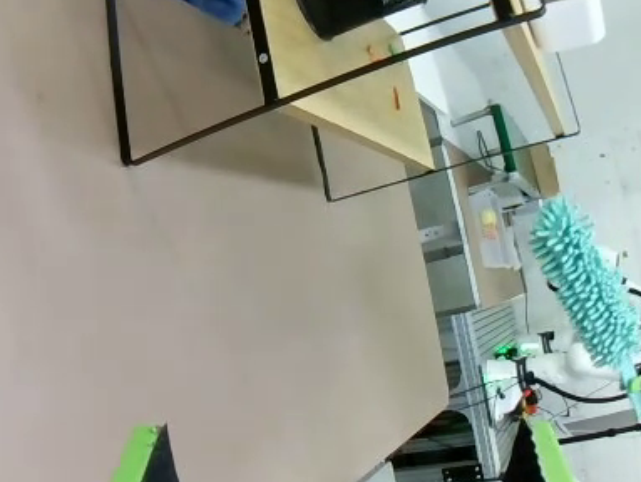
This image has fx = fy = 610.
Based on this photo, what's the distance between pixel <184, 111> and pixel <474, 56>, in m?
Just about 2.839 m.
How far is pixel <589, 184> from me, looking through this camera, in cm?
Somewhere near 361.1 cm.
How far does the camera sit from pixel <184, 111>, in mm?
Maybe 603 mm.
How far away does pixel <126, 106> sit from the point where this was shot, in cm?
I'd say 51.4 cm.
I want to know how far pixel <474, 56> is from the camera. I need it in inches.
Approximately 123.0 in.
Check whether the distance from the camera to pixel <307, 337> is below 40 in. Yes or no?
yes
